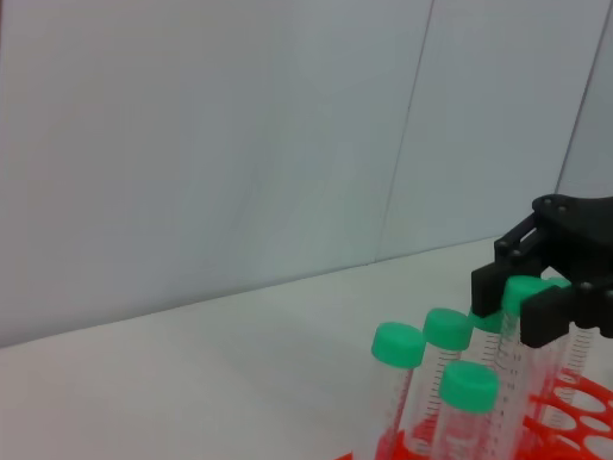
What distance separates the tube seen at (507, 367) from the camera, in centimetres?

30.1 centimetres.

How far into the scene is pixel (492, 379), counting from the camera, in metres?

The depth is 0.258 metres.

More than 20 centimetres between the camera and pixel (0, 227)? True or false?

true

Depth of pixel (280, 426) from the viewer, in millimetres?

That's 420 millimetres.

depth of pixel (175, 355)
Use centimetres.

The depth is 47.4 centimetres.

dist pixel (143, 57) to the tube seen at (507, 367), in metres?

About 0.297 metres.

